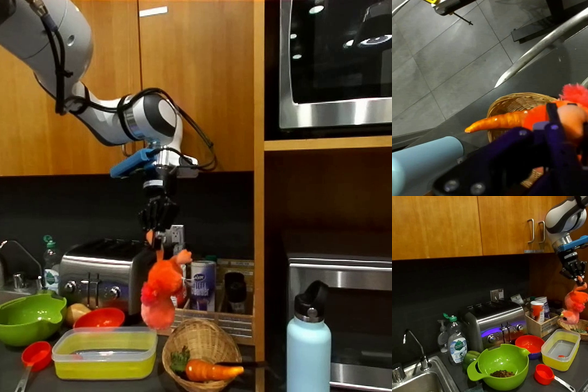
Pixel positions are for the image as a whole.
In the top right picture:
the point at (484,92) distance to camera (meters):
1.49
more distant: the point at (507,111) or the point at (542,125):
point at (507,111)
more distant: the point at (549,61) or the point at (438,38):
point at (438,38)
depth at the point at (413,119) (meters):
1.72
